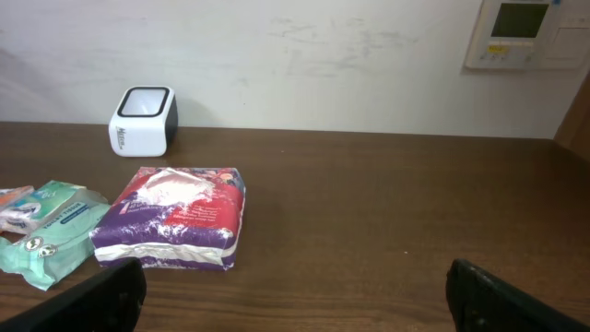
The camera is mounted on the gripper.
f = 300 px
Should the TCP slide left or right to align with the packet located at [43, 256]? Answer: left
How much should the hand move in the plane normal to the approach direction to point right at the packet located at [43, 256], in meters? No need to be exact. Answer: left: 0.22m; down: 0.11m
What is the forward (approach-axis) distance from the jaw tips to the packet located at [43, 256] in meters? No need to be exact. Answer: around 0.13m
